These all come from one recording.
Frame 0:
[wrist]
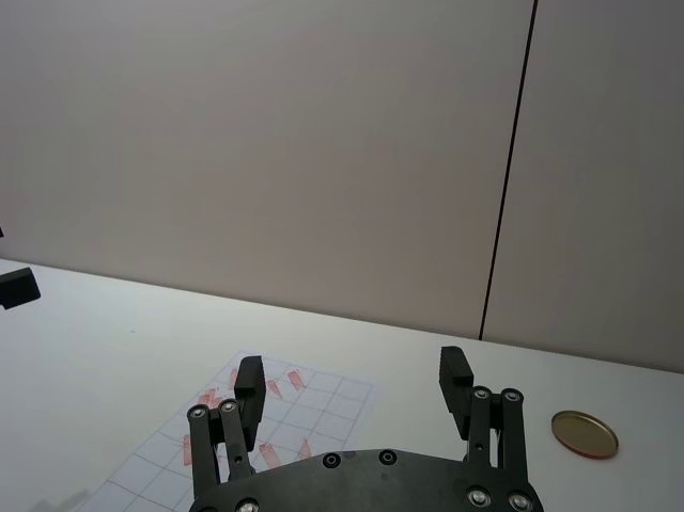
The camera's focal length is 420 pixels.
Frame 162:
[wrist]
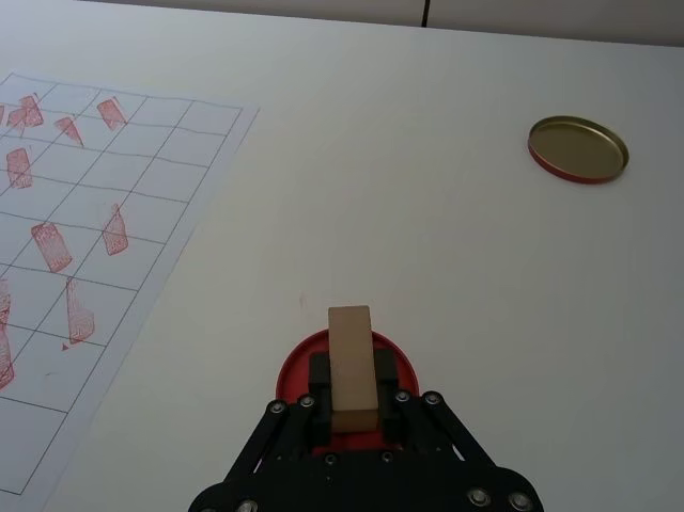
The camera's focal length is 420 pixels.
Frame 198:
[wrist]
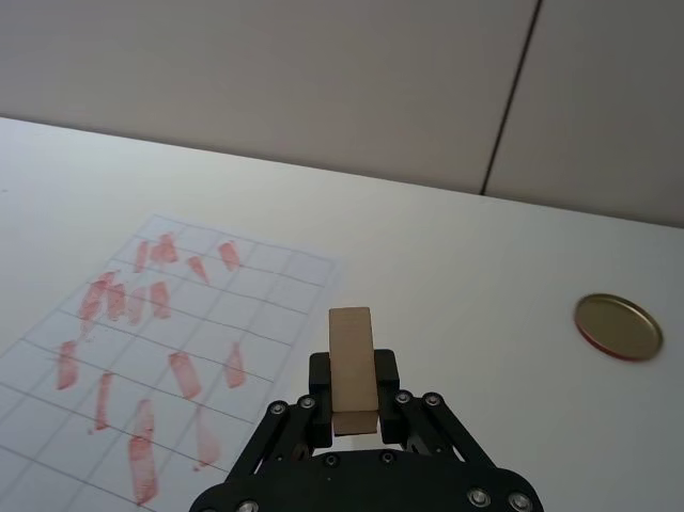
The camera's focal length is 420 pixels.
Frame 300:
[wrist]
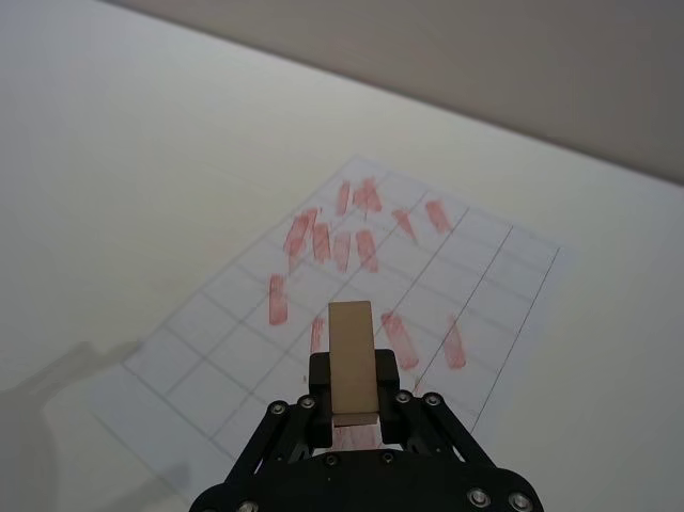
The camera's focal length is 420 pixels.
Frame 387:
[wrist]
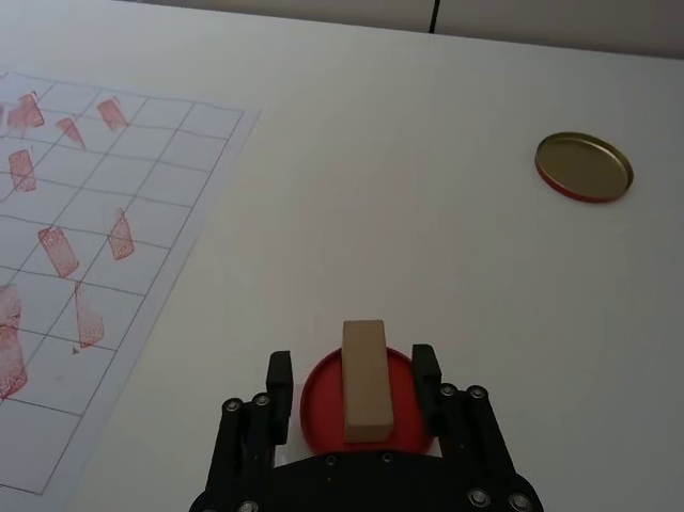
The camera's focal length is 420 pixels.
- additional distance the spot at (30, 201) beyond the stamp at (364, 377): 8.6 cm
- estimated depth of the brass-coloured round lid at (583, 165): 28.8 cm
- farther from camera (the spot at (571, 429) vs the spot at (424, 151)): The spot at (424, 151)
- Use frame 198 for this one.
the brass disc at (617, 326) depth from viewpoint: 33.4 cm
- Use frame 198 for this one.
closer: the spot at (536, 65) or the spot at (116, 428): The spot at (116, 428)
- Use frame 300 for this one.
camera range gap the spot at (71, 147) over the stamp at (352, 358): 23.2 cm
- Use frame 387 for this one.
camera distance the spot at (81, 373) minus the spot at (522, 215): -6.2 cm
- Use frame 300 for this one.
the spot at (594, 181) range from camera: 37.3 cm
